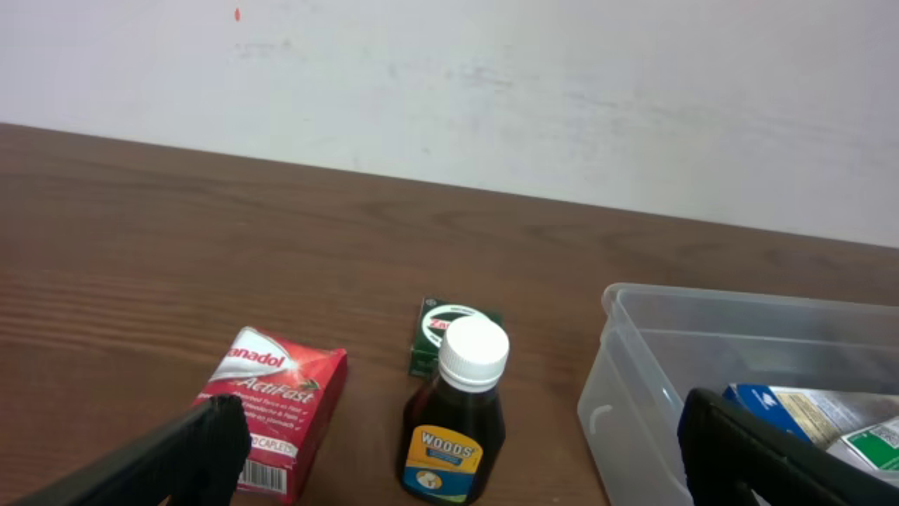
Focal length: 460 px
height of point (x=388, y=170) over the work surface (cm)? 1.7 cm.
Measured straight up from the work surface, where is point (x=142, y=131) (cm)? 2.1 cm.
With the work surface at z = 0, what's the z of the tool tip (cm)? 16.9 cm.
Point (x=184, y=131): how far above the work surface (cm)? 2.9 cm.
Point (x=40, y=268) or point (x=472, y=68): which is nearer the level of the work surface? Point (x=40, y=268).
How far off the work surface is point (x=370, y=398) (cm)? 0.0 cm.
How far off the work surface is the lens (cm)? 24.7 cm.
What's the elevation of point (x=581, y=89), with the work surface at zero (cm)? 15.3 cm.
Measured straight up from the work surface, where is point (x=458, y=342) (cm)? 11.3 cm.
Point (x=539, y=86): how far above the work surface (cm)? 14.9 cm.
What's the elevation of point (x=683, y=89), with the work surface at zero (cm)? 17.3 cm.
